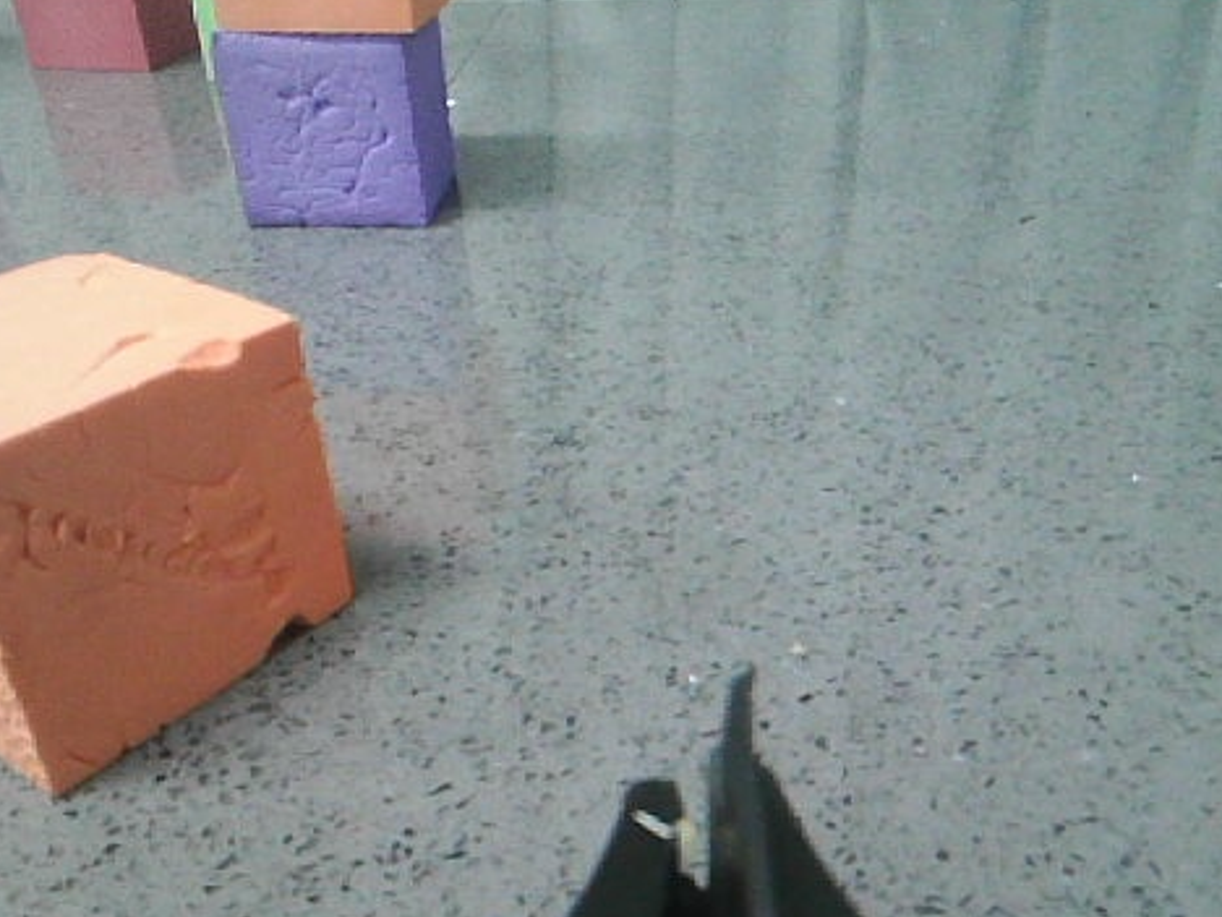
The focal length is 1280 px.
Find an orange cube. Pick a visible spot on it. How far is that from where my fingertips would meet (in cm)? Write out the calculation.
Where the fingertips would meet: at (714, 874), depth ≈ 11.7 cm
Orange cube: at (90, 502), depth ≈ 19.4 cm
Forward = object depth - fingertip depth = 19.4 - 11.7 = 7.7 cm
Right of the fingertips ≈ -9.1 cm
Down from the fingertips ≈ -3.5 cm
Total distance = sqrt(forward^2 + right^2 + down^2) = sqrt(7.7^2 + (-9.1)^2 + (-3.5)^2) = 12.4 cm
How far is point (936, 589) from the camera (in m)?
0.247
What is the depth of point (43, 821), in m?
0.202
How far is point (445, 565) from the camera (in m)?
0.257
